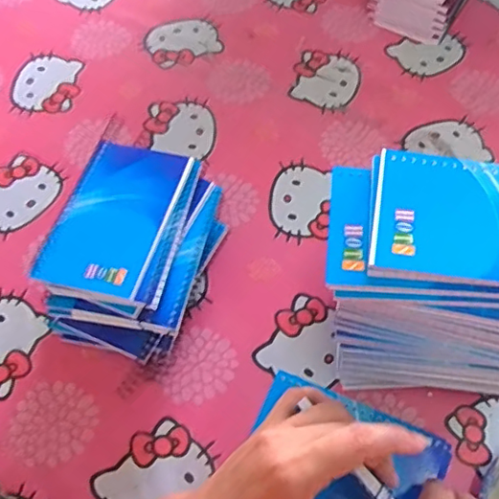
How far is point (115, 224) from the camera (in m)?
0.438
